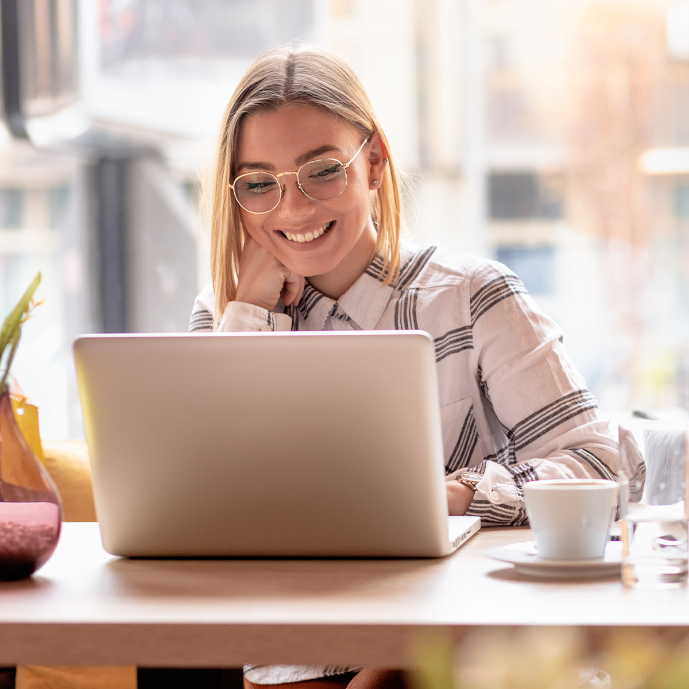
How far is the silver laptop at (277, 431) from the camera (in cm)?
198.3
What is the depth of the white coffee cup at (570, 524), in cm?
193.6
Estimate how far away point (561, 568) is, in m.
1.917
